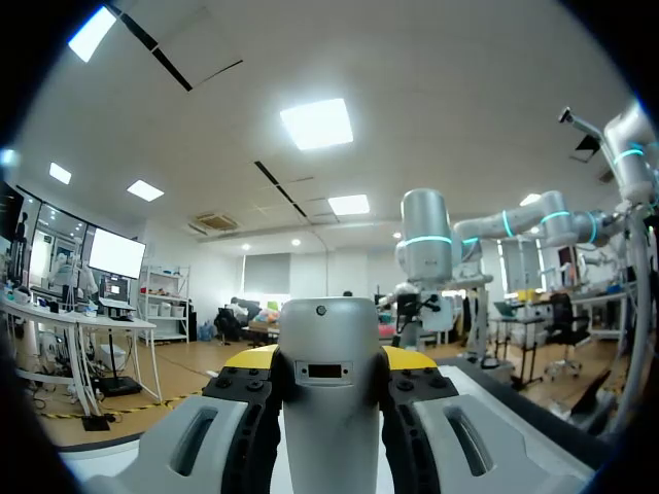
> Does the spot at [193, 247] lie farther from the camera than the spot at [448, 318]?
yes
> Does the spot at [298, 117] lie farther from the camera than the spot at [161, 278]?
no
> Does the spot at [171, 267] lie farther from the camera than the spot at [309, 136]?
yes
